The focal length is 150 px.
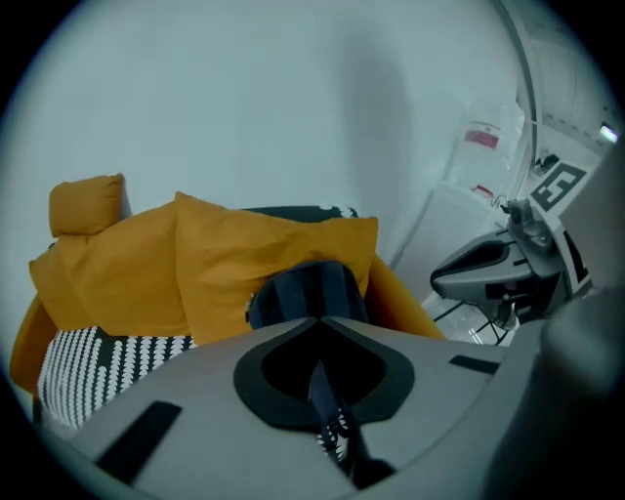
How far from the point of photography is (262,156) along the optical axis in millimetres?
351

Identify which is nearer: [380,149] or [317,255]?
[317,255]

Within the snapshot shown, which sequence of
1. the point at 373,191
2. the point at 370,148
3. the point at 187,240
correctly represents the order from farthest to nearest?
1. the point at 373,191
2. the point at 370,148
3. the point at 187,240

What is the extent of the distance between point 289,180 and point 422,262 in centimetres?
78.1

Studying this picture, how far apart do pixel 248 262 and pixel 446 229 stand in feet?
2.632

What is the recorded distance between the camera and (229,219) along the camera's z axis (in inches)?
10.29

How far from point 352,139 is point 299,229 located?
1.102 feet

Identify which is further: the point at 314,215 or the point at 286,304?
the point at 314,215

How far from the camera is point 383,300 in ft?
1.267

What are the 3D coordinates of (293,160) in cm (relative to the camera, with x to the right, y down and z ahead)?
(-5.8, -24.8, 38.4)

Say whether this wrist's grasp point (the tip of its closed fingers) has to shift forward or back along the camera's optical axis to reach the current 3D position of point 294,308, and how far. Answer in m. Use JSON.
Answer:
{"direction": "forward", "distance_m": 0.139}

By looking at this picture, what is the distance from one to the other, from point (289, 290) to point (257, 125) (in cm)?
40.2

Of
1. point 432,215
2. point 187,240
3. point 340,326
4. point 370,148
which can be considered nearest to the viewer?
point 340,326

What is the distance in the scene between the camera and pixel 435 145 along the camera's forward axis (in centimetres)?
46.3

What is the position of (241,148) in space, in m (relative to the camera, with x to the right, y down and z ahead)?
(-0.189, -0.258, 0.322)

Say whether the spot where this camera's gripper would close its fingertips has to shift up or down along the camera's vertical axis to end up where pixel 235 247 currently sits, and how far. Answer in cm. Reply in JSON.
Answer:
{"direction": "up", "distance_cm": 5.3}

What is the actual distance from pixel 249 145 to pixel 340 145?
0.261 m

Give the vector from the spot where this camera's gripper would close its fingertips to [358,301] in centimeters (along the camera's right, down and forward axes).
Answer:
(8.7, 6.1, 18.6)

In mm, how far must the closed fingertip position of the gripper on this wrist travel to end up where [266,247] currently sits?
194

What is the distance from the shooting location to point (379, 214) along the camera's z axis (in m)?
0.601

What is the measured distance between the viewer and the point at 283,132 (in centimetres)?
32.9

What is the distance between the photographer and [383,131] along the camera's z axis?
391mm

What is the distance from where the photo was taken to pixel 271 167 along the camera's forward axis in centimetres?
37.6

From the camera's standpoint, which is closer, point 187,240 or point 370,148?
point 187,240

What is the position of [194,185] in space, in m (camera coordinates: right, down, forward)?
(-0.330, -0.173, 0.326)

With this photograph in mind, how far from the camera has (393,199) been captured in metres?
0.576

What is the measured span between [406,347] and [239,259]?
0.263m
